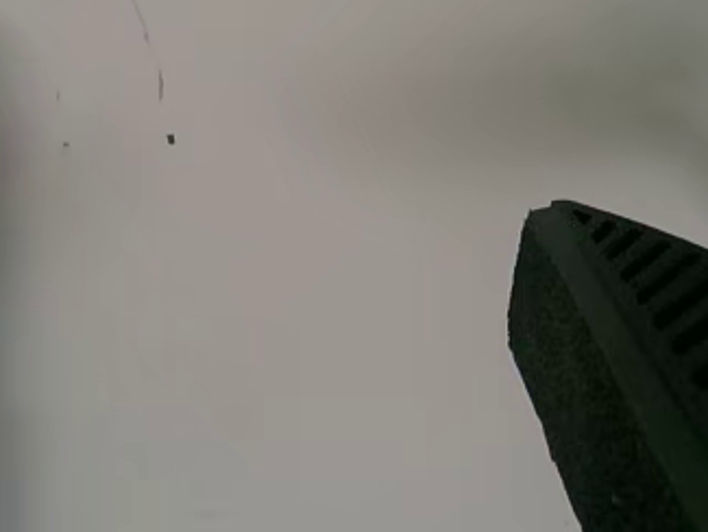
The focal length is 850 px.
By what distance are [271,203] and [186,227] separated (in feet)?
0.15

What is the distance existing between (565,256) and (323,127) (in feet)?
1.24

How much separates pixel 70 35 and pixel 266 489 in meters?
0.28

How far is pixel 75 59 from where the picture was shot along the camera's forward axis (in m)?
0.47

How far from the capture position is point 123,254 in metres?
0.43

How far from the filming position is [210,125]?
0.46 m

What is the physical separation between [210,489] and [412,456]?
9.6 centimetres

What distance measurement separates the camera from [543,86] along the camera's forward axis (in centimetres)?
49.6

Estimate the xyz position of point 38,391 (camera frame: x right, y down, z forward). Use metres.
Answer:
(-0.153, 0.061, 0.407)

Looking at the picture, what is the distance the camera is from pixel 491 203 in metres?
0.47

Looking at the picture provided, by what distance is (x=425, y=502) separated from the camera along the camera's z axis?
41.3cm

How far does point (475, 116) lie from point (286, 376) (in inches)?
7.16

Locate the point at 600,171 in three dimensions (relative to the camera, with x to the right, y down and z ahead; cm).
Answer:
(13.5, -5.3, 48.1)

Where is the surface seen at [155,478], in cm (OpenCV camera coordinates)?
(-9.3, 9.8, 40.1)

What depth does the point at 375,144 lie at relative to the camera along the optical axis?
0.47 metres

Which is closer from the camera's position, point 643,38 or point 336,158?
point 336,158

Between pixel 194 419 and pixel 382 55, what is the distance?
0.757ft

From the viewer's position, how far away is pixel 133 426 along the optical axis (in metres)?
0.41

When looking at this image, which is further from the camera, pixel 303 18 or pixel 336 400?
pixel 303 18

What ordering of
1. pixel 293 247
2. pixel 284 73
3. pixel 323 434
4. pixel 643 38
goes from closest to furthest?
pixel 323 434
pixel 293 247
pixel 284 73
pixel 643 38

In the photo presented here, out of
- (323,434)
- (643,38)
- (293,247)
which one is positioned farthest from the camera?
(643,38)

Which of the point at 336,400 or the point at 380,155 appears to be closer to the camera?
the point at 336,400

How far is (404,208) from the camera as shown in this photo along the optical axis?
0.46m
